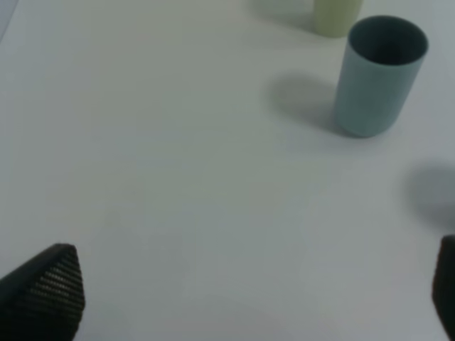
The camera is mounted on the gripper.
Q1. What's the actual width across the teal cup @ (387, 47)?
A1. That'd be about 6.6 cm.

